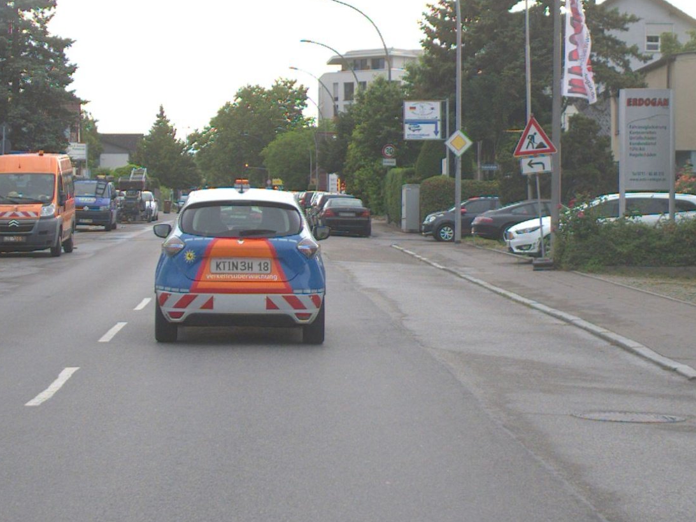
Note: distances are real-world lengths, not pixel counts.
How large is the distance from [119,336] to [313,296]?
2.70 meters

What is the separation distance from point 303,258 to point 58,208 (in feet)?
102

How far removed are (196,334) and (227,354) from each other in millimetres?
2605

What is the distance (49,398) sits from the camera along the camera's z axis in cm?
1592

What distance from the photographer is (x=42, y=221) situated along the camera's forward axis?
51.4 m

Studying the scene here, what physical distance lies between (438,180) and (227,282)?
58.7 meters

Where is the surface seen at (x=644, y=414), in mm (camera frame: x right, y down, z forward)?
(2151, 1111, 15933)

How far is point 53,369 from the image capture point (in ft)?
60.6

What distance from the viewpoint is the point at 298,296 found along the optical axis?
20.8 metres

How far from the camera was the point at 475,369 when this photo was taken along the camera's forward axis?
19.3m

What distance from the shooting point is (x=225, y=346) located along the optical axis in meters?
21.1

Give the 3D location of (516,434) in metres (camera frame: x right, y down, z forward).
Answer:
(1.10, 1.13, 14.31)

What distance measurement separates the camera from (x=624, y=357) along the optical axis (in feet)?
71.1

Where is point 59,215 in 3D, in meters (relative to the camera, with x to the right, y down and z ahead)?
(-6.80, -1.06, 51.35)

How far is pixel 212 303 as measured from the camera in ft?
68.3

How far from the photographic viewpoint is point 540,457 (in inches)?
513

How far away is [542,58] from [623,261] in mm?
34505

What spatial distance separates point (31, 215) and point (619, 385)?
34298 mm
